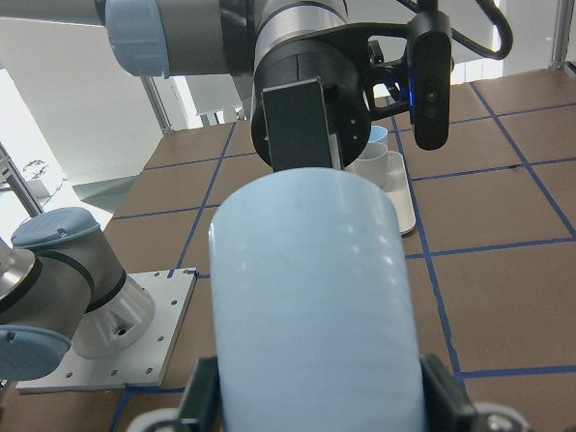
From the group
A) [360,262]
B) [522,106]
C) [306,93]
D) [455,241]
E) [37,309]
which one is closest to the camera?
[360,262]

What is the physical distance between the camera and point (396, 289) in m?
0.134

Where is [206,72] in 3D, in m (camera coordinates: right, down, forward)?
(-0.069, -0.121, 0.377)

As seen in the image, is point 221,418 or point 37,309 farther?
point 37,309

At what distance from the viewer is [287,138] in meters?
0.207

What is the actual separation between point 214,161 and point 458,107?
68.0 centimetres

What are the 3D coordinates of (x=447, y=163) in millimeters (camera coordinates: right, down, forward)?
(355, -116, 992)

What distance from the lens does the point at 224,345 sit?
132mm

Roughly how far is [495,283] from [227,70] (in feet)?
1.785

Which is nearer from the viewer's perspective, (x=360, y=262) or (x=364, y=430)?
(x=364, y=430)

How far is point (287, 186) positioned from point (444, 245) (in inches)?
27.93

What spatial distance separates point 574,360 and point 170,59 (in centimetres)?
59.6

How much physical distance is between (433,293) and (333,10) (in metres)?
0.509

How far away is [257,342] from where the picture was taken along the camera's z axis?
0.398 feet

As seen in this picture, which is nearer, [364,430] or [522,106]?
[364,430]

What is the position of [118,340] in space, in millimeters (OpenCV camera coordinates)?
(-280, 206, 737)

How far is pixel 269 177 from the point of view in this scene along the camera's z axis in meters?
0.142

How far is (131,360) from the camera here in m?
0.724

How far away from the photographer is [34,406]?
703mm

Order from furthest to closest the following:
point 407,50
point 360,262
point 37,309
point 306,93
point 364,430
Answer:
point 37,309 → point 407,50 → point 306,93 → point 360,262 → point 364,430

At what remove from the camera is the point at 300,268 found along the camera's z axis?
12.5 centimetres

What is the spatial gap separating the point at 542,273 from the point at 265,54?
23.87 inches

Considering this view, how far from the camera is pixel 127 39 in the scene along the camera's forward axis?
352 millimetres
